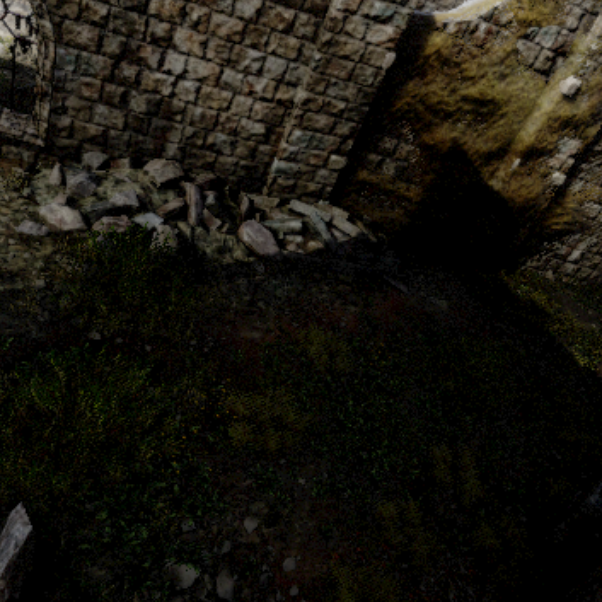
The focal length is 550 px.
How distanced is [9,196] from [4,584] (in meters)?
6.40

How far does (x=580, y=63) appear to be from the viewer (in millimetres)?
9657

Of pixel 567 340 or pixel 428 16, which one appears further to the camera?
pixel 567 340

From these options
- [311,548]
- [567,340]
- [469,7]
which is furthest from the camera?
[567,340]

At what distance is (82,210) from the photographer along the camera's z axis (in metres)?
9.01

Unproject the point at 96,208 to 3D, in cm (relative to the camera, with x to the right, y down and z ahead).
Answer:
(-321, -149, 861)

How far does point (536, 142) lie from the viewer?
10.6 m

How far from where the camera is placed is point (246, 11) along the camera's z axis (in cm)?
860

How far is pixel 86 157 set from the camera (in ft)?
32.2

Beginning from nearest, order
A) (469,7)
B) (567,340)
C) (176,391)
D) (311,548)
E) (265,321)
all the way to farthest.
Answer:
1. (311,548)
2. (176,391)
3. (265,321)
4. (469,7)
5. (567,340)

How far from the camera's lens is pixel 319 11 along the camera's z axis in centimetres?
871

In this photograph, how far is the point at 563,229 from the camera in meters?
12.7

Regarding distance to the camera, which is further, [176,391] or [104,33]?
[104,33]

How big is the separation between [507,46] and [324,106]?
3509mm

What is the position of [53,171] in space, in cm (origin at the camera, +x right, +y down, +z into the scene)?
(-427, -228, 942)

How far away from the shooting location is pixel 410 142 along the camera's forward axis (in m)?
10.6

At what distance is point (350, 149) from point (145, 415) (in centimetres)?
642

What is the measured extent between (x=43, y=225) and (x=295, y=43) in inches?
201

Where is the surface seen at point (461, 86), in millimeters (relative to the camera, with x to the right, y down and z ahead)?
(3020, -4070, 9831)

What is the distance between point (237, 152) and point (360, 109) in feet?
8.13

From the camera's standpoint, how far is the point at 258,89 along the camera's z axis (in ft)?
31.2

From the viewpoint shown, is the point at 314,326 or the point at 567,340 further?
the point at 567,340

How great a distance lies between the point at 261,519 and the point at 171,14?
7578mm
